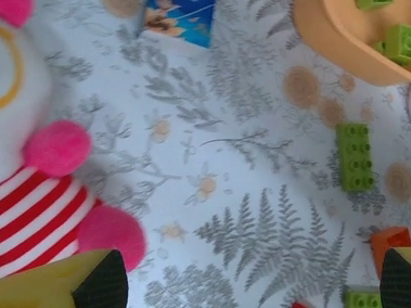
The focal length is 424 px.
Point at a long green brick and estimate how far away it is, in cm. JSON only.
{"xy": [356, 155], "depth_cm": 39.9}
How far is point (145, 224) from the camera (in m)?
0.309
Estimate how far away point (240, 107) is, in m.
0.361
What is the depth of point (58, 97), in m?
0.296
